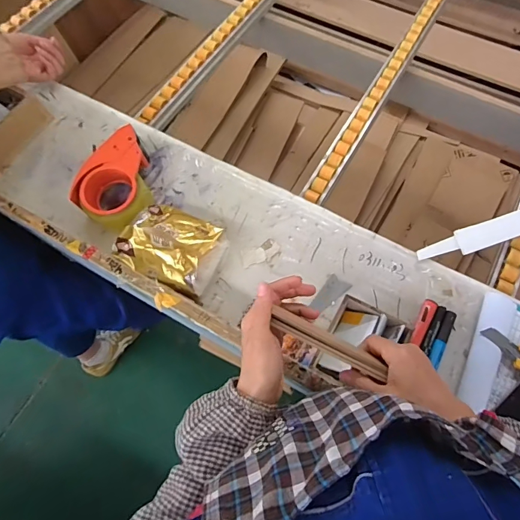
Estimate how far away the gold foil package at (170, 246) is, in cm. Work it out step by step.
Edge pixels: (122, 230), (215, 272)
Physical size ~ 15.2 cm
Apparent size = sqrt((215 - 122)**2 + (272 - 230)**2) = 102 px
Focal length ~ 390 px
Distance from the camera = focal length * physical size / apparent size = 390 * 15.2 / 102 = 58.1 cm
